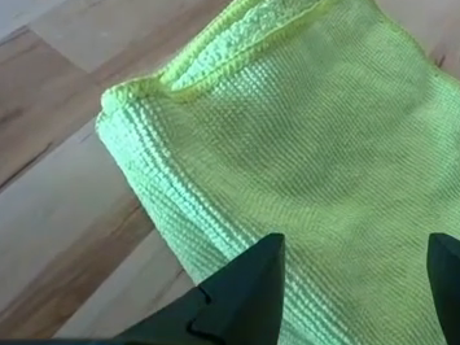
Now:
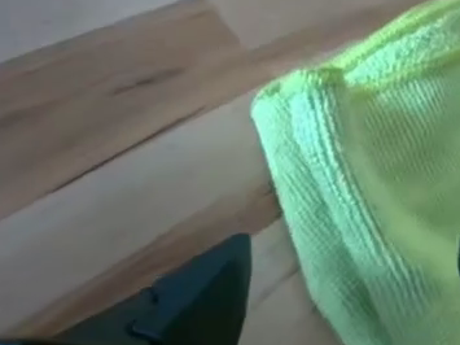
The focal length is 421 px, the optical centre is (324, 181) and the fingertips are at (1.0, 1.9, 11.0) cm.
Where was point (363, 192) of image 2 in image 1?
[202, 187]
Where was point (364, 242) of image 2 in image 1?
[215, 231]
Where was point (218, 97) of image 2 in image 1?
[65, 128]
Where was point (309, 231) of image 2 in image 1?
[177, 234]
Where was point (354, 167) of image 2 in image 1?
[188, 167]
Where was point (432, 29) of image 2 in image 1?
[259, 10]
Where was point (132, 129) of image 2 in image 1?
out of view
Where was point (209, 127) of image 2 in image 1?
[62, 160]
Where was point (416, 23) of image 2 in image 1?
[243, 8]
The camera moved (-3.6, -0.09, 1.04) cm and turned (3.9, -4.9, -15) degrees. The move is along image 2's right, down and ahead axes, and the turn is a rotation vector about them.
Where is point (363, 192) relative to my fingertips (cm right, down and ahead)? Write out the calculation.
In image 1: (202, 187)
Lens distortion: small
With the camera's turn undone = (202, 187) rotated by (-3.9, 4.9, 15) degrees = (239, 188)
Shift in x = 239 - 363 = -124 px
Pixels from centre = 239 - 324 = -85 px
Depth = (focal length * move right - pixels from centre * move ahead) / shift = (421 * (-3.6) - (-85) * 1.04) / (-124) = (-1515.6 - (-88.4)) / (-124) = -1427.2 / (-124) = 11.5 cm
Right of the camera = (x - centre x) * depth / focal length = (363 - 324) * 11.5 / 421 = 1.1 cm
Down from the camera = (y - centre y) * depth / focal length = (192 - 181) * 11.5 / 421 = 0.3 cm
Offset = (right, down, depth) - fingertips = (1.1, 0.3, 11.5) - (1.0, 1.9, 11.0) = (0.1, -1.6, 0.5) cm
If I closed now, would that point be between the fingertips? maybe
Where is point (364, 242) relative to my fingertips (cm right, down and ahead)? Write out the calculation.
In image 1: (215, 231)
Lens distortion: small
With the camera's turn undone = (215, 231) rotated by (-3.9, 4.9, 15) degrees = (239, 234)
Shift in x = 239 - 364 = -125 px
Pixels from centre = 239 - 324 = -85 px
Depth = (focal length * move right - pixels from centre * move ahead) / shift = (421 * (-3.6) - (-85) * 1.04) / (-125) = (-1515.6 - (-88.4)) / (-125) = -1427.2 / (-125) = 11.4 cm
Right of the camera = (x - centre x) * depth / focal length = (364 - 324) * 11.4 / 421 = 1.1 cm
Down from the camera = (y - centre y) * depth / focal length = (242 - 181) * 11.4 / 421 = 1.7 cm
Offset = (right, down, depth) - fingertips = (1.1, 1.7, 11.4) - (1.0, 1.9, 11.0) = (0.1, -0.2, 0.4) cm
If I closed now, would that point be between the fingertips? maybe
